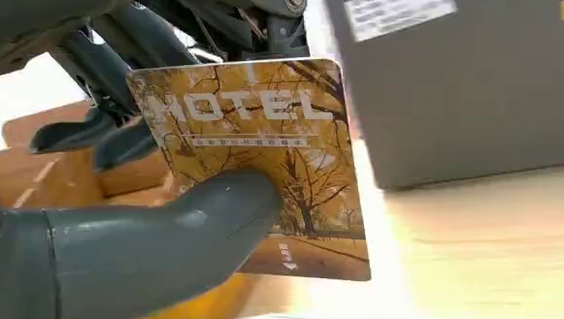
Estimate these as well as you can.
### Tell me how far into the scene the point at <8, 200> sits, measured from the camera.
30.4 centimetres

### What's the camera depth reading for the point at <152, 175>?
27.7 centimetres

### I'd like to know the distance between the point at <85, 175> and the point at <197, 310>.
13.1 centimetres

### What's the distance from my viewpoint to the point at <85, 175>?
27.3 centimetres

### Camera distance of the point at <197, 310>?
20.0 centimetres

